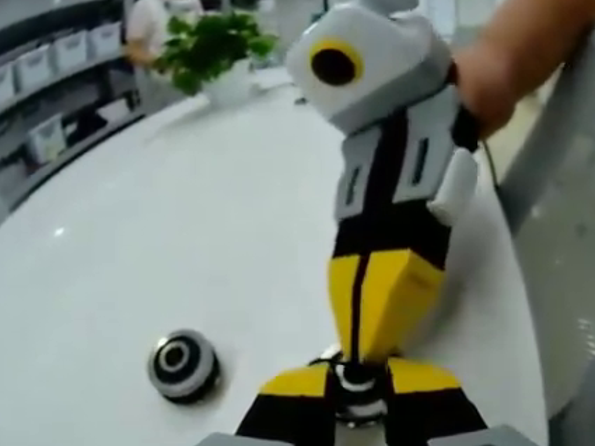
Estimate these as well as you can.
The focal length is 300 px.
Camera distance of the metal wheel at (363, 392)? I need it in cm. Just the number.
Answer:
11.2
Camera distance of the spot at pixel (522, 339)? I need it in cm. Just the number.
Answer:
12.0
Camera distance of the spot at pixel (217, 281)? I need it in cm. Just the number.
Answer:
21.4
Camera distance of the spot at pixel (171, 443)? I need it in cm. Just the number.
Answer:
11.6
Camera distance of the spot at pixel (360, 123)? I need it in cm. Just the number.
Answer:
16.5
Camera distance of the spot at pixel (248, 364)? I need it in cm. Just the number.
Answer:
15.3
